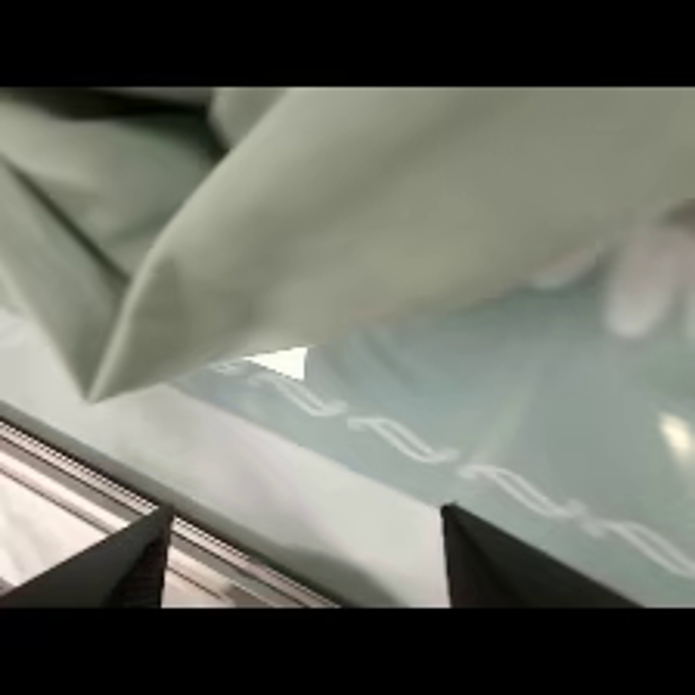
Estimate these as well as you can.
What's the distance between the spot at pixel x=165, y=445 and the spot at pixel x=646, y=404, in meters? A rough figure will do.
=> 0.18
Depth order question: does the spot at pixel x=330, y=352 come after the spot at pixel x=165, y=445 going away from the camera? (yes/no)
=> no
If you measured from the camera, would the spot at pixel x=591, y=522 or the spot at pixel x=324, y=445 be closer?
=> spot at pixel x=591, y=522
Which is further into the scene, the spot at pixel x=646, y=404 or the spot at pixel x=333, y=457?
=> spot at pixel x=333, y=457
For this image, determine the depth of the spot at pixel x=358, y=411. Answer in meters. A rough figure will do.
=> 0.23
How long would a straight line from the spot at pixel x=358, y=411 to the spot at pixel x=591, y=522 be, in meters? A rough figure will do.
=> 0.07
